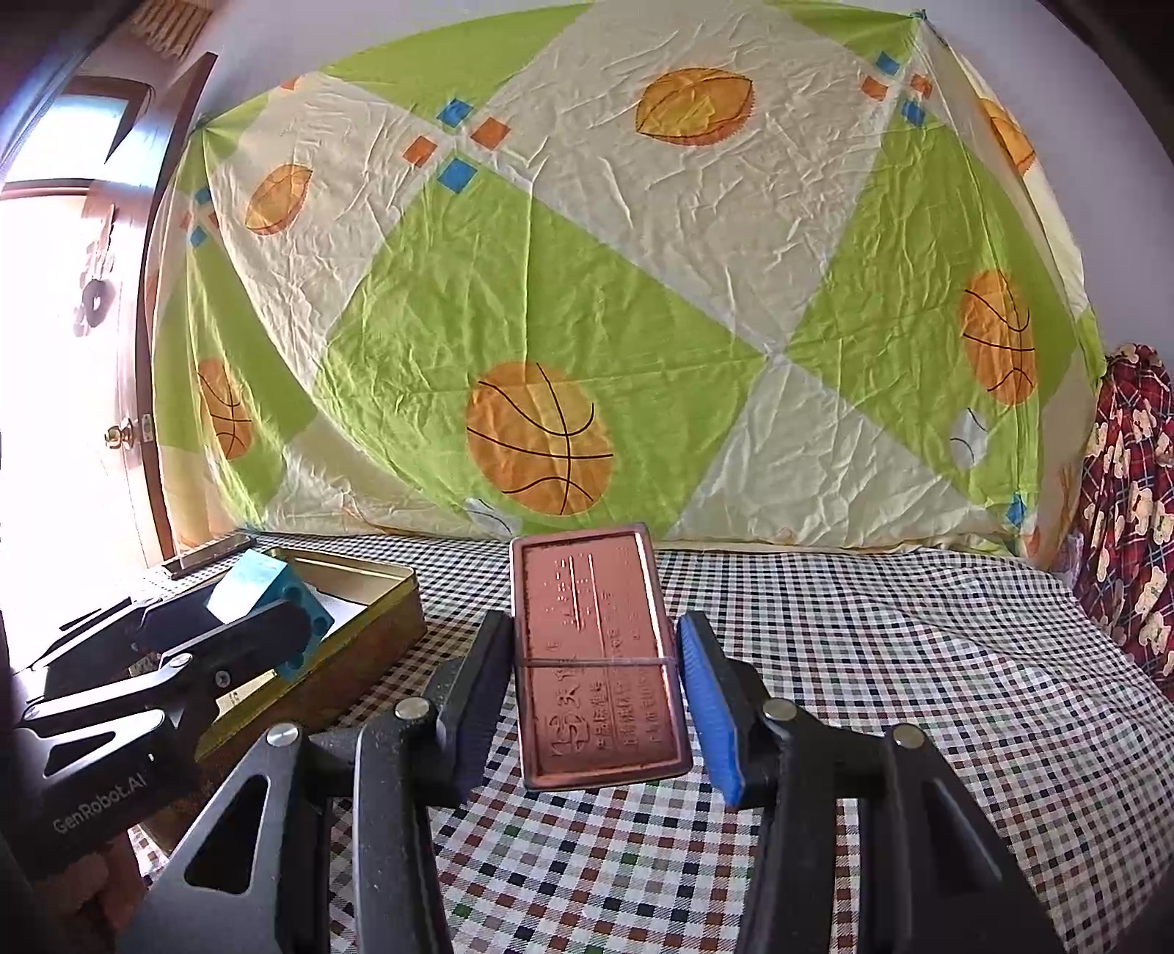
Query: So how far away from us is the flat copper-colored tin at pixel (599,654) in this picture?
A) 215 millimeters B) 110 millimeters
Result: B
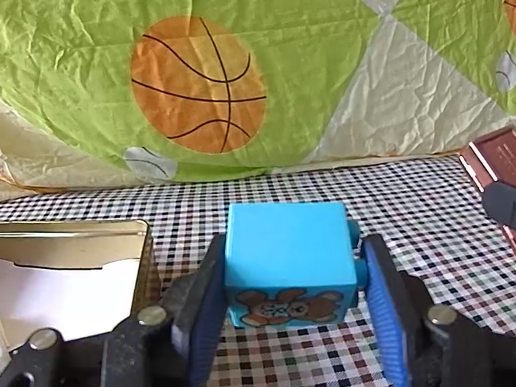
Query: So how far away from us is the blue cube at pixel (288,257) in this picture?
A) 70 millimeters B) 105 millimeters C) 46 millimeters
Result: B
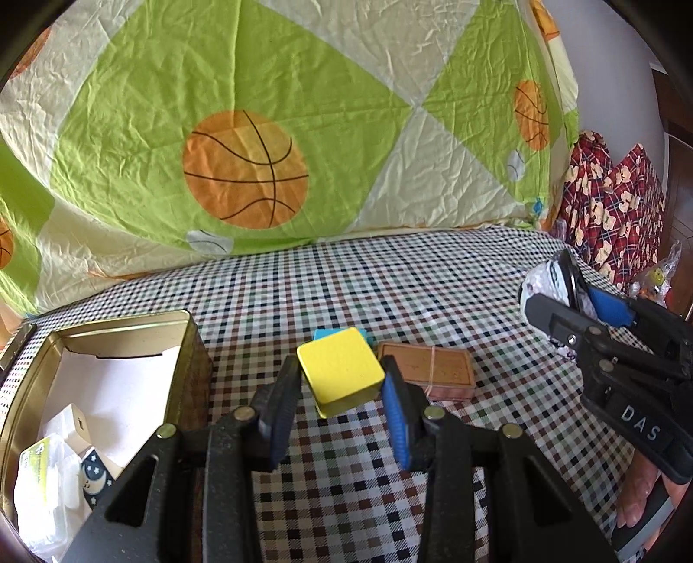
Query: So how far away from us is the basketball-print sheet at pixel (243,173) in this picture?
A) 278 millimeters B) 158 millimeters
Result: A
